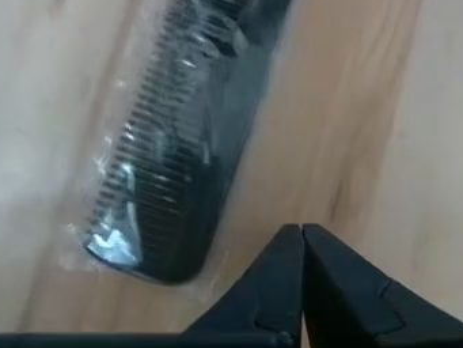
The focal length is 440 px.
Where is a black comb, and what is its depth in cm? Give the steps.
Position in the image: (179, 144)
Endpoints: (147, 70), (256, 108)
Apparent span = √((256 − 147)² + (108 − 70)²) = 115 px
True span ≈ 2.9 cm
Depth = focal length × true span / apparent span = 440 × 2.9 / 115 = 11.1 cm
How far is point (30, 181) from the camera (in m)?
0.103
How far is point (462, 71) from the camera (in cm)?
13.0
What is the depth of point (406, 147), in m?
0.124
